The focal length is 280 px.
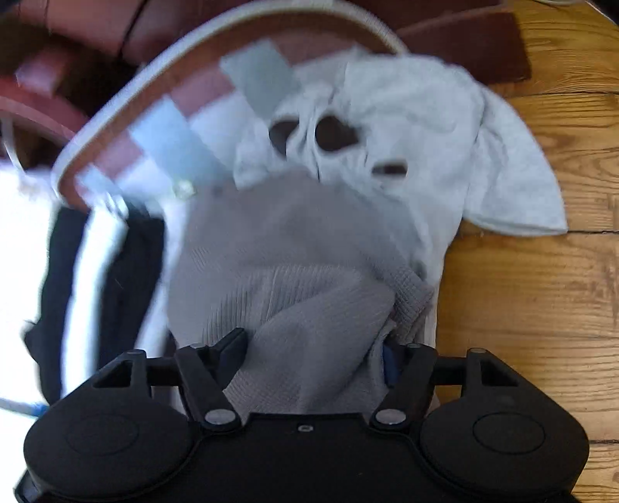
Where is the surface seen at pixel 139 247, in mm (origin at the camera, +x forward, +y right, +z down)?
(244, -156, -21)

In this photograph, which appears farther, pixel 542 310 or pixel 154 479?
pixel 542 310

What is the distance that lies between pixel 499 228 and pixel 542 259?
37mm

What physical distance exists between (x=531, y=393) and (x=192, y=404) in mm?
88

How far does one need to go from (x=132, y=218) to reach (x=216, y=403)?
24.1 centimetres

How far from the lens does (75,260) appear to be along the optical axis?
208mm

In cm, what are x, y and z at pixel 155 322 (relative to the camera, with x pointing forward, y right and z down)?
(26.5, -15.1, 5.5)

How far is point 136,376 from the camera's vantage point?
6.9cm

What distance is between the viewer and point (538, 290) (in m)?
0.12

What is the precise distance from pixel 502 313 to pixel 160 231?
290 millimetres

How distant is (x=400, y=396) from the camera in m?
0.06

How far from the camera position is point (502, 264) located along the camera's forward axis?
13.8cm

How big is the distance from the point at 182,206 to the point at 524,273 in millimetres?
290

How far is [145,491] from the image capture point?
0.107 ft

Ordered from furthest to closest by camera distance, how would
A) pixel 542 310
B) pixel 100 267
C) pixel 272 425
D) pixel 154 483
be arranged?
pixel 100 267 > pixel 542 310 > pixel 272 425 > pixel 154 483

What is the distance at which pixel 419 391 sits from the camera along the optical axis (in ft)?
0.21

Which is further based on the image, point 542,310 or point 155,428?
point 542,310

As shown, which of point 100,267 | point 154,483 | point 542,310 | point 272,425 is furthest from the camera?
point 100,267

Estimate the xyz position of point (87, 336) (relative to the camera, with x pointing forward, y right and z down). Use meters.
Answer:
(0.206, -0.199, 0.063)

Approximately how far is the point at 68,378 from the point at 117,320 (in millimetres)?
85

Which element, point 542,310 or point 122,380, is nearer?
point 122,380

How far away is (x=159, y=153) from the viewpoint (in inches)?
11.06

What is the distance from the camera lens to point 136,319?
24.8cm
